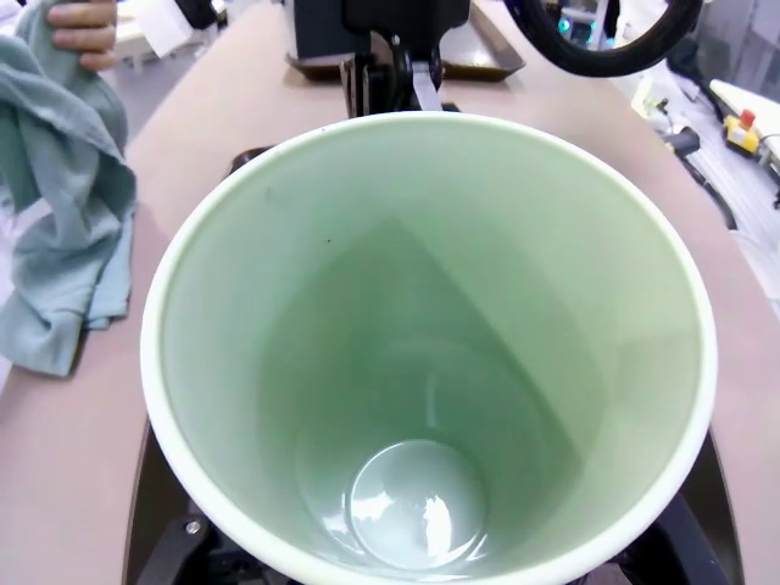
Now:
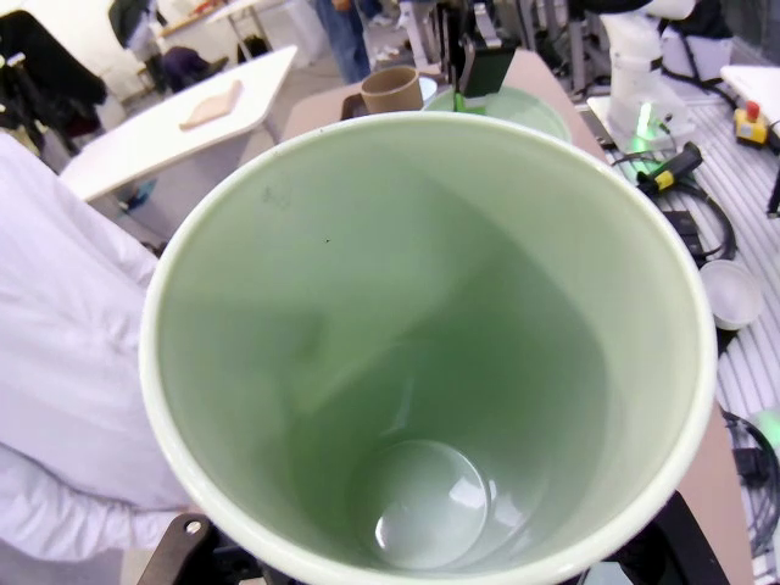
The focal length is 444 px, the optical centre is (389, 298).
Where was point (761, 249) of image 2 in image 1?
[760, 242]
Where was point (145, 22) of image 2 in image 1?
out of view
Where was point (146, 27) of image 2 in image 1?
out of view
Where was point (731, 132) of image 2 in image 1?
[720, 137]
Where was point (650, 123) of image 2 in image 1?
[645, 102]
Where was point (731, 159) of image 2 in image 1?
[722, 159]
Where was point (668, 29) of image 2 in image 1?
hidden
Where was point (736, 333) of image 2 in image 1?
hidden
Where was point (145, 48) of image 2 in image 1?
out of view
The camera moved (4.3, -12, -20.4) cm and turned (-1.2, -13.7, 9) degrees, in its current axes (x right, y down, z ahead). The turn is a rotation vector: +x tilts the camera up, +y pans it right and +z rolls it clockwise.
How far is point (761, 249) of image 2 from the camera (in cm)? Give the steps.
Match in image 1: (760, 242)
Lens distortion: too large to triangulate
Depth ≈ 59.0 cm
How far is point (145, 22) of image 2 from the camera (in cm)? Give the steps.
Match in image 1: out of view, so can't triangulate
Depth ≈ 386.7 cm
